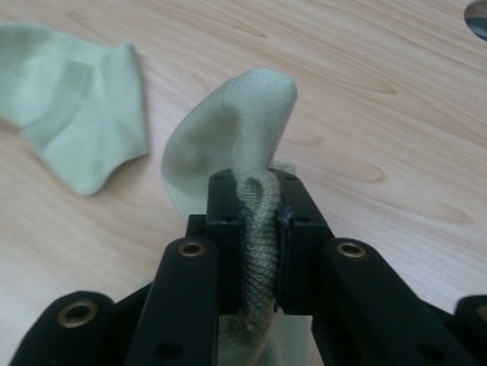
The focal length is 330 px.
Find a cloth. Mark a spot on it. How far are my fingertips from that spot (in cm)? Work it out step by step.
Where the fingertips would meet: at (244, 201), depth: about 11.2 cm
Cloth: at (57, 83), depth: about 22.2 cm
Forward = object depth - fingertip depth = 22.2 - 11.2 = 11.0 cm
Right of the fingertips: about -11.7 cm
Down from the fingertips: about -7.3 cm
Total distance = sqrt(forward^2 + right^2 + down^2) = sqrt(11.0^2 + (-11.7)^2 + (-7.3)^2) = 17.6 cm
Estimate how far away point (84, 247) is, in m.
0.184
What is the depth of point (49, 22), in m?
0.255
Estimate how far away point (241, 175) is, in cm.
9.6
